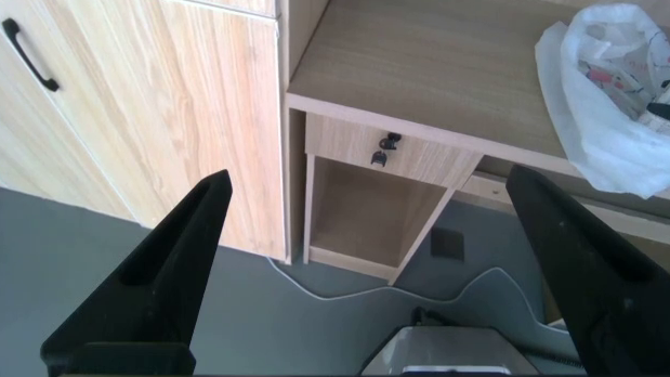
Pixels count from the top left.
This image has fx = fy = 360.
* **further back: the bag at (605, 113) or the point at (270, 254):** the point at (270, 254)
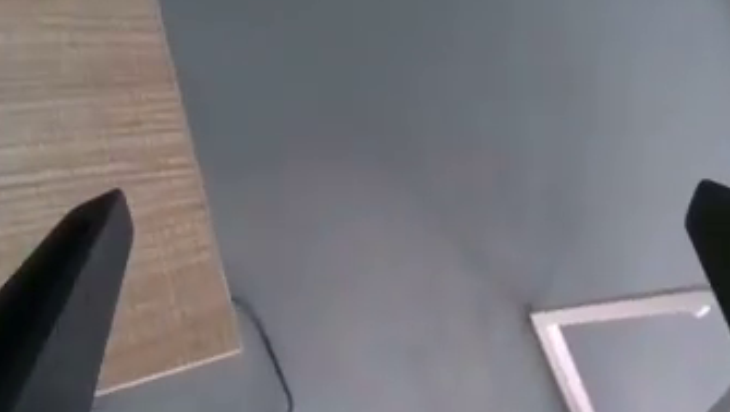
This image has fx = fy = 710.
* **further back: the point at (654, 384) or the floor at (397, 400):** the point at (654, 384)
